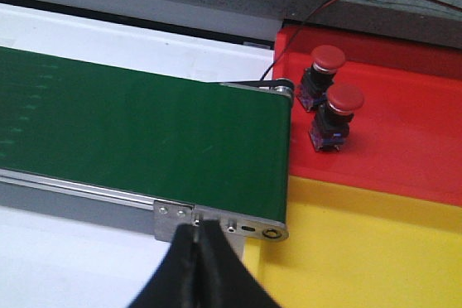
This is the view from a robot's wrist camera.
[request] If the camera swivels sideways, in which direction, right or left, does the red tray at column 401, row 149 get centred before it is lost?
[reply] right
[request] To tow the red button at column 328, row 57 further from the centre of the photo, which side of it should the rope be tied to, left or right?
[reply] right
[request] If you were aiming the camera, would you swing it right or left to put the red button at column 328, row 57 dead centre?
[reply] right
